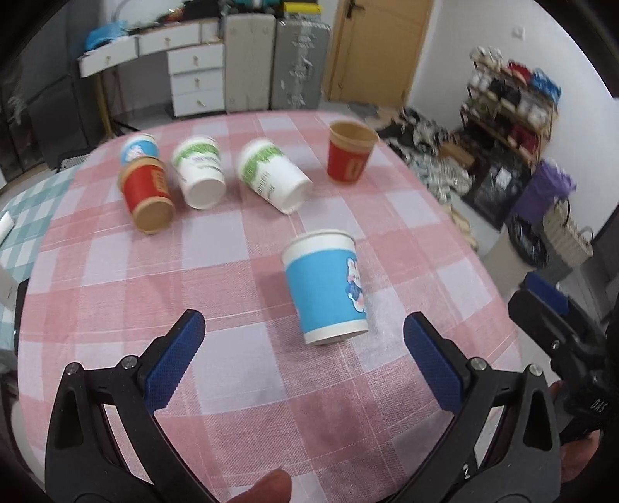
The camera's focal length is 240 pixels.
Question: What is the distance between the camera and the pink-and-white checked cloth at <240, 387> (metres)? Leave out the unit.
Answer: 0.173

Question: Pixel <281, 336> is how far from the camera (metres)? Leave out the unit.
Answer: 0.208

Question: Quick check: how far is pixel <313, 306> from the pink-and-white checked cloth at <240, 387> (metres)? Leave out the unit.
Answer: 0.097

Question: In this image, which is closer: pixel <424, 95> or pixel <432, 191>?
Answer: pixel <432, 191>

Question: Could you figure out which of pixel <346, 422> and pixel <460, 171> is farther away?
Answer: pixel <460, 171>

Question: Give me the depth of pixel <429, 403>. In metres, please. Leave out the unit.
Answer: 0.172

